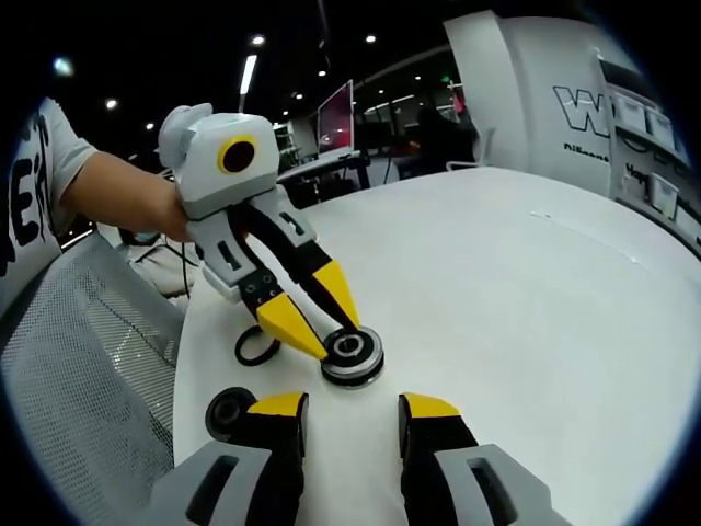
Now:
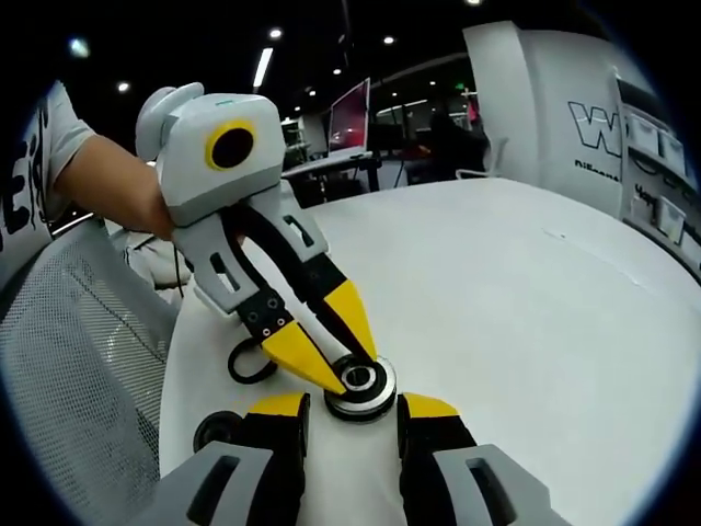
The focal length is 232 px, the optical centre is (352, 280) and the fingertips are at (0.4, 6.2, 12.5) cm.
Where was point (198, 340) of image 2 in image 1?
[208, 329]
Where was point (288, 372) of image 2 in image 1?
[285, 344]
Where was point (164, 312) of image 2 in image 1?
[172, 315]
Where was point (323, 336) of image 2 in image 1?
[313, 311]
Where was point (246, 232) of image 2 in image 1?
[250, 229]
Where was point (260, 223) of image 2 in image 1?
[260, 218]
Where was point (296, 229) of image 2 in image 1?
[290, 223]
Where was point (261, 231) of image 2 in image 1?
[261, 226]
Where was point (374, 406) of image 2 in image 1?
[363, 369]
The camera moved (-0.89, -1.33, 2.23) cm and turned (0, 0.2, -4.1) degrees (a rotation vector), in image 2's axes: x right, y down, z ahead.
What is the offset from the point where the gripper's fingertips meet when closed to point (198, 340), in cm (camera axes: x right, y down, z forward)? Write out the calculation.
In image 1: (208, 329)
Lens distortion: too large to triangulate
Estimated depth: about 18.9 cm
Right of the camera: about -15.3 cm
Down from the camera: about 6.0 cm
From the fingertips = (right, down, depth) - fingertips = (-15.3, 6.0, 18.9) - (0.4, 6.2, 12.5) = (-15.7, -0.2, 6.4) cm
Would closing now pinch that exact spot? no
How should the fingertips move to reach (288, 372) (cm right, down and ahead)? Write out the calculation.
In image 1: (285, 344)
Lens distortion: too large to triangulate
Estimated depth: about 15.3 cm
Right of the camera: about -4.6 cm
Down from the camera: about 6.6 cm
From the fingertips = (right, down, depth) - fingertips = (-4.6, 6.6, 15.3) - (0.4, 6.2, 12.5) = (-5.0, 0.4, 2.8) cm
Would closing now pinch that exact spot? no
